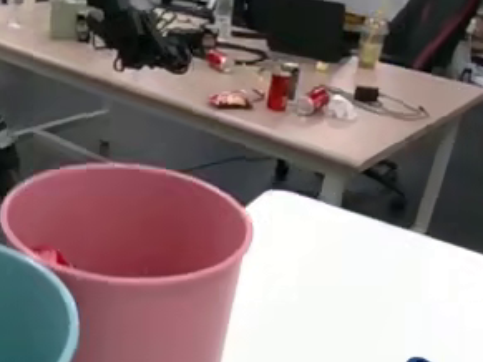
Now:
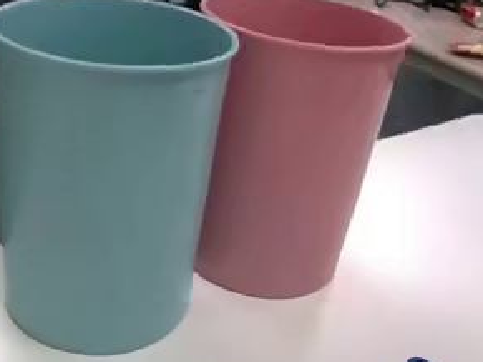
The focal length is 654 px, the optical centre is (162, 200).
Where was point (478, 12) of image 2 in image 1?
[223, 57]
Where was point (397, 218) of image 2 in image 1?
[237, 355]
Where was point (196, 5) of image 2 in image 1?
out of view
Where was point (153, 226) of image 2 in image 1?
out of view
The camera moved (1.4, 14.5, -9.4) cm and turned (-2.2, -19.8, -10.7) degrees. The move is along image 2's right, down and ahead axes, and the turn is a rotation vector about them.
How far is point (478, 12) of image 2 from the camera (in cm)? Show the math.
In image 1: (223, 57)
Lens distortion: small
Without the rotation = (223, 57) rotated by (2.2, 19.8, 10.7) degrees = (502, 52)
Shift in y = 52 − 12 = 40 px
Pixels from centre = 52 − 200 = -148 px
Depth = (focal length × move down − pixels from centre × move ahead) ÷ shift = (654 × 14.5 − (-148) × (-9.4)) ÷ 40 = (9483 − 1391.2) ÷ 40 = 8091.8 ÷ 40 = 202.3 cm
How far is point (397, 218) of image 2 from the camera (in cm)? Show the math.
In image 1: (237, 355)
Lens distortion: small
Without the rotation = (237, 355) rotated by (2.2, 19.8, 10.7) degrees = (450, 377)
Shift in y = 377 − 218 = 159 px
Pixels from centre = 377 − 200 = 177 px
Depth = (focal length × move down − pixels from centre × move ahead) ÷ shift = (654 × 14.5 − 177 × (-9.4)) ÷ 159 = (9483 − (-1663.8)) ÷ 159 = 11146.8 ÷ 159 = 70.1 cm
